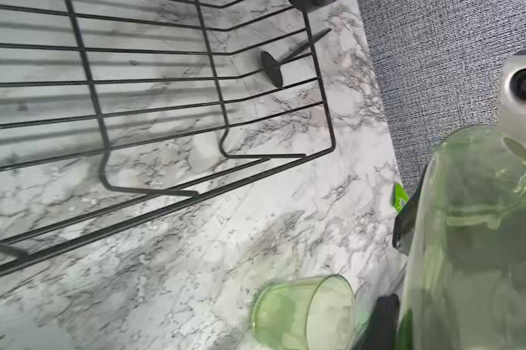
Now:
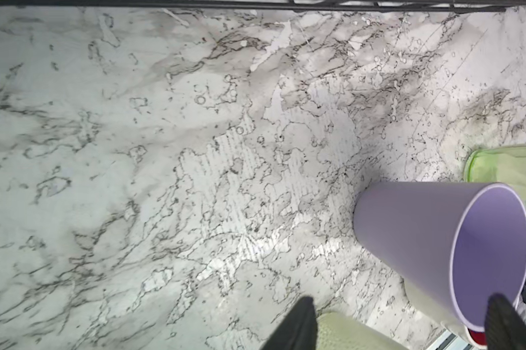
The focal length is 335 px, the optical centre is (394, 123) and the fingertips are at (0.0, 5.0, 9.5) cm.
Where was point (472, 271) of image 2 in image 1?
out of view
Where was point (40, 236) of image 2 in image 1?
out of view
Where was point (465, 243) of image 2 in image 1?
out of view
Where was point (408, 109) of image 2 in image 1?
[164, 280]
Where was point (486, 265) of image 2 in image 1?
out of view
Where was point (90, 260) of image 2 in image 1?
out of view
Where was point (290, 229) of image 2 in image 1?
out of view
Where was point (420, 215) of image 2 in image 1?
out of view
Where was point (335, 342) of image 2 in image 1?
out of view
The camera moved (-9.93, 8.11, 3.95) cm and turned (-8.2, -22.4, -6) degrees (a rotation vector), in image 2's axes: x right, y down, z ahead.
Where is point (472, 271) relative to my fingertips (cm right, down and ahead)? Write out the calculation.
Same point in image 1: out of view, so can't triangulate
Depth ≈ 26.4 cm
Right of the camera ≈ 6.2 cm
Down from the camera ≈ 11.0 cm
From the fingertips = (right, down, depth) - fingertips = (6.2, 11.0, 26.4) - (0.0, 5.0, 9.5) = (6.2, 6.0, 16.9) cm
Is that point where the fingertips would close? no
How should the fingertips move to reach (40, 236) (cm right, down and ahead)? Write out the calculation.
Same point in image 1: out of view, so can't triangulate
Depth ≈ 17.4 cm
Right of the camera ≈ -18.5 cm
Down from the camera ≈ 5.5 cm
From the fingertips = (right, down, depth) - fingertips = (-18.5, 5.5, 17.4) - (0.0, 5.0, 9.5) = (-18.5, 0.5, 7.9) cm
Is that point where the fingertips would close? no
